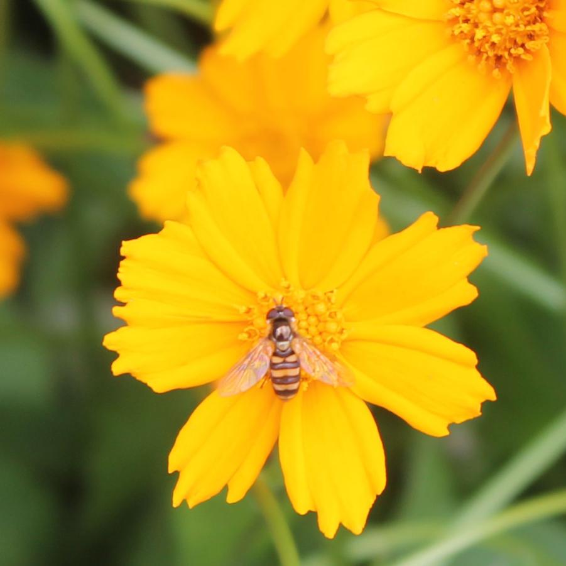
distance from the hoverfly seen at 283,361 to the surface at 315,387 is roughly 0.7 centimeters
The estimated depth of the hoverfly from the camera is 15.0 centimeters.
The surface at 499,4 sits 15.6 centimeters from the camera.
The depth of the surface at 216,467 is 15.1 centimeters.
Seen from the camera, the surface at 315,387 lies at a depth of 15.6 centimeters.
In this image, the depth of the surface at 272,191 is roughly 15.3 centimeters.
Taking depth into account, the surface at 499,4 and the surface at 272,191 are 2.9 centimeters apart.
